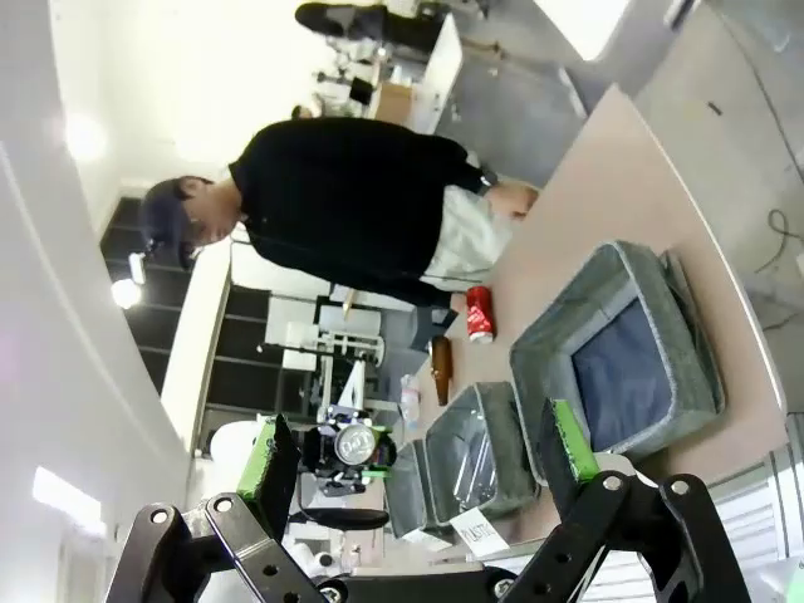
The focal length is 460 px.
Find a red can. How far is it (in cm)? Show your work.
Location: (479, 295)
Edge pixels: (479, 285), (481, 342)
Apparent span = sqrt((481 - 479)^2 + (342 - 285)^2) = 57 px
Real span: about 12.8 cm
Depth = focal length * real span / apparent span = 460 * 12.8 / 57 = 103.3 cm
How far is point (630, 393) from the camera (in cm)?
54.4
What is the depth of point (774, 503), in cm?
38.0
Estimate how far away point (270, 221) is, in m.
1.008
